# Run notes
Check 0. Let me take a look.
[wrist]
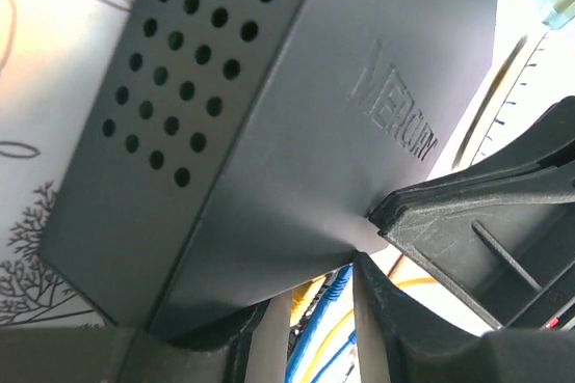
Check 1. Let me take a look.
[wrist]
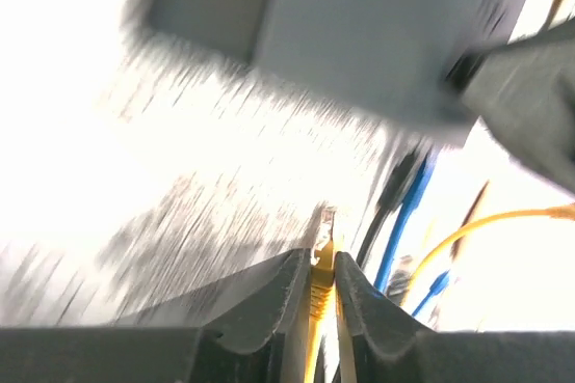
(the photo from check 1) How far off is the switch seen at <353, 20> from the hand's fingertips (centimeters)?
approximately 9.4 cm
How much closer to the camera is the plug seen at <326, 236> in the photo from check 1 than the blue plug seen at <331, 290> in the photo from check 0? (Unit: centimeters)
2.5 cm
